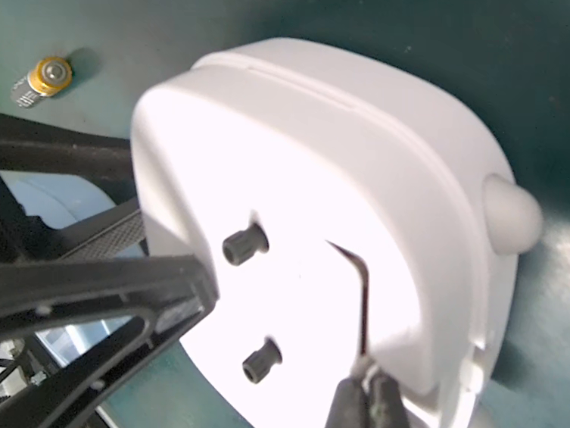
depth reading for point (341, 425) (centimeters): 8.7
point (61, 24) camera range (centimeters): 23.1
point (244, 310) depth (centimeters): 13.3
